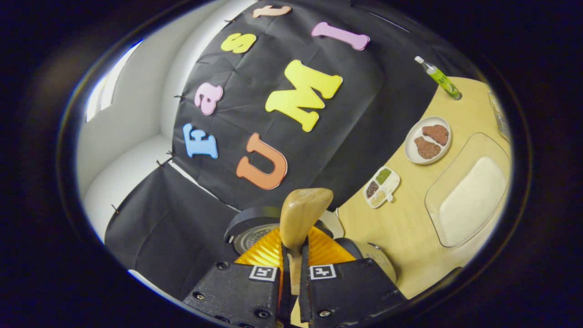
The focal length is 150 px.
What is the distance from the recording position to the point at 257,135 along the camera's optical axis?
747 mm

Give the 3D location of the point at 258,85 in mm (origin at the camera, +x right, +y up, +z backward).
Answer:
(-163, 476, -636)

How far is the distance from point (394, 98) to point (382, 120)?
15.3 cm

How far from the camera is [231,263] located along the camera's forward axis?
0.209 feet

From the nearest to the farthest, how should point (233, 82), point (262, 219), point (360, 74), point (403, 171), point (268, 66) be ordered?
1. point (262, 219)
2. point (403, 171)
3. point (360, 74)
4. point (268, 66)
5. point (233, 82)

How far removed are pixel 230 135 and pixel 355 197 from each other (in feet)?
2.521

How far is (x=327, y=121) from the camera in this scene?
2.089ft

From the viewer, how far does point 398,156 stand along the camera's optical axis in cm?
48.4

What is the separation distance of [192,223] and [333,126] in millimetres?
1033

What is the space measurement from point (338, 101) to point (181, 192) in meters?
1.160

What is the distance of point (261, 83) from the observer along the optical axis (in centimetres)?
62.7

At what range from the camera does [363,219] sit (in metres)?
0.496

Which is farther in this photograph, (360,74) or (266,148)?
(266,148)

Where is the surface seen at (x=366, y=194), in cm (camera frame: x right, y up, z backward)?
(31.0, -12.8, -53.4)

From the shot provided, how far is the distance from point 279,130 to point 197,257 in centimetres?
96.6

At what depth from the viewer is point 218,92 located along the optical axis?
672 mm

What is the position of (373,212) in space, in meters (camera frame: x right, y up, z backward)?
(0.315, -0.193, -0.468)

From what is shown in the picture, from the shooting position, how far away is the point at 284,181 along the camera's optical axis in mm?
793

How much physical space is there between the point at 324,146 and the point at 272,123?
0.284 metres

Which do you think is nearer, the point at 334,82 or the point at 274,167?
the point at 334,82

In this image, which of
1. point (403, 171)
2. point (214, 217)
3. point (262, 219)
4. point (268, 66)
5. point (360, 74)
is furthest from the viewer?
point (214, 217)

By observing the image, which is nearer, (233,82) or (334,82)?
(334,82)

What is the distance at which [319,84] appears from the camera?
1.876 ft
